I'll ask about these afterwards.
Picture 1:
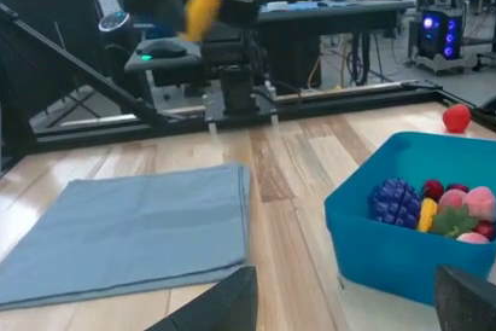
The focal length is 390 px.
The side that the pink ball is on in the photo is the right.
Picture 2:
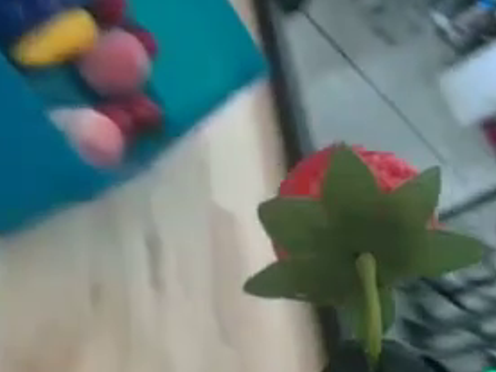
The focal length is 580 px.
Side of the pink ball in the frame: left.
